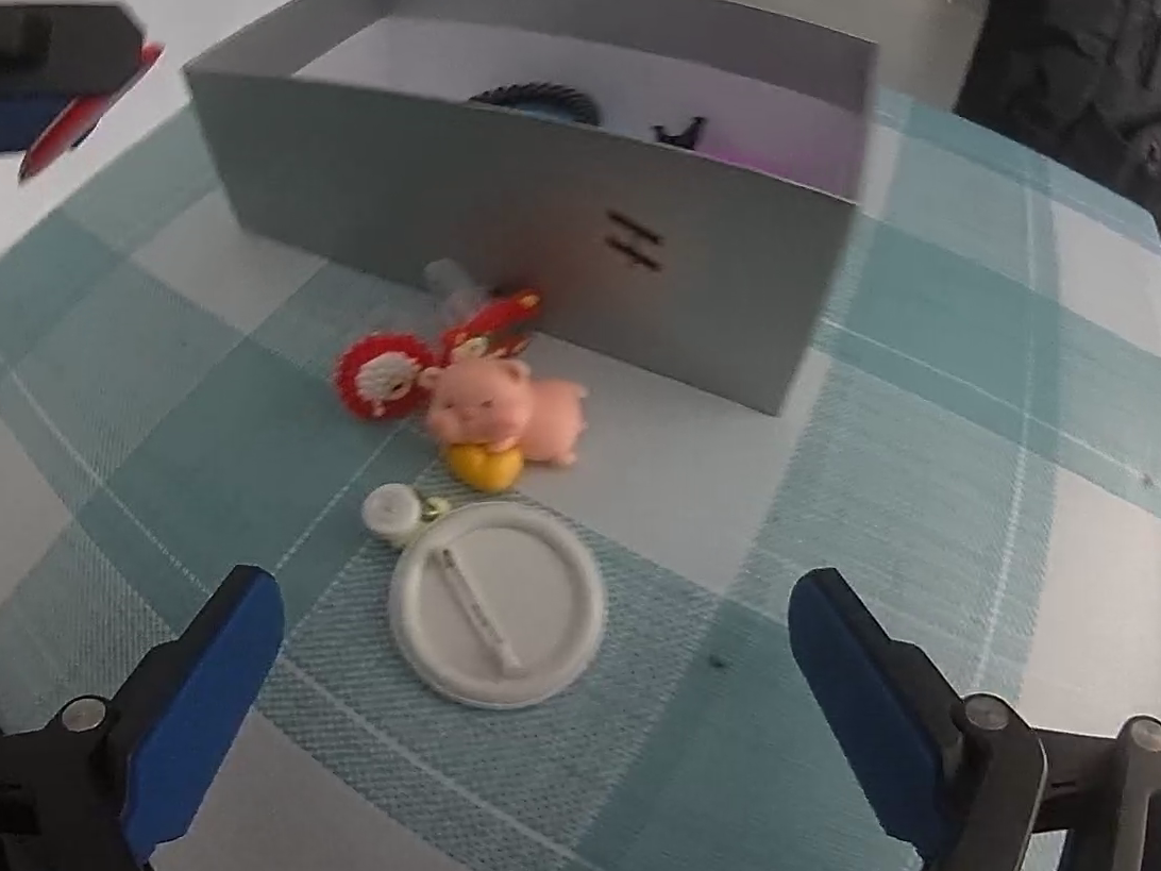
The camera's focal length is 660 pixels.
In this image, the depth of the pink pig toy is roughly 5 inches.
As the crow flies, the box at pixel (350, 140) to the pink pig toy at pixel (491, 404) is 3 inches.
The scene depth at the box at pixel (350, 140) is 6 inches.
